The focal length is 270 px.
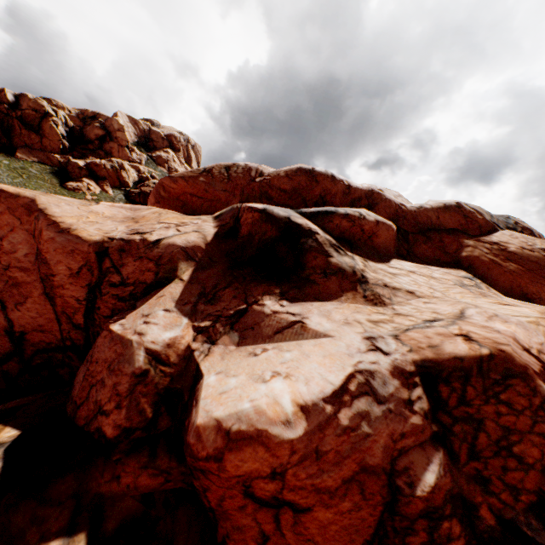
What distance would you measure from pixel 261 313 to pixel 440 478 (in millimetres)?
7940

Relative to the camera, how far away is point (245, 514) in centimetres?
734

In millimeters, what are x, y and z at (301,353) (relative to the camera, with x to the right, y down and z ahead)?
(1045, 2893, 9695)

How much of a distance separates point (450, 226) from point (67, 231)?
26076 mm

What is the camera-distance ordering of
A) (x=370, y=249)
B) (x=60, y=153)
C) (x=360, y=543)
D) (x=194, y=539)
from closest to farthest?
(x=360, y=543)
(x=194, y=539)
(x=370, y=249)
(x=60, y=153)

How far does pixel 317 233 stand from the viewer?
16047 millimetres

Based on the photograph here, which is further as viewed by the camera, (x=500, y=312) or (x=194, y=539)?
(x=500, y=312)

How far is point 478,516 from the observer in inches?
265

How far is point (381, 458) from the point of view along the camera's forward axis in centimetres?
725

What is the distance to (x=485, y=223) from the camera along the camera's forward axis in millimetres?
21734

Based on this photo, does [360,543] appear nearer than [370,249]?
Yes

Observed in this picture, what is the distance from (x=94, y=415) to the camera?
9.52 m

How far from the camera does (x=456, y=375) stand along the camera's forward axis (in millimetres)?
8367

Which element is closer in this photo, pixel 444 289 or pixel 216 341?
pixel 216 341

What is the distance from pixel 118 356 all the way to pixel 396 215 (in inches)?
802

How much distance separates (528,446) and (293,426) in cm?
623

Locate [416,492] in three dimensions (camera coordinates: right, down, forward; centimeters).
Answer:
(351, 536, 663)

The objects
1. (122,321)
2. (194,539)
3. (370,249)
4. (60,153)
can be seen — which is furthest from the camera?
(60,153)

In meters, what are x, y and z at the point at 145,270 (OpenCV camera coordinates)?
(-6.50, -0.11, 13.91)

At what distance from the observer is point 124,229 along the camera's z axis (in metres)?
16.0

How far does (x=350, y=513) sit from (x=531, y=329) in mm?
8850

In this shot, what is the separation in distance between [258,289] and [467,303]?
9490 mm

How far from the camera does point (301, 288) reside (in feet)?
45.2
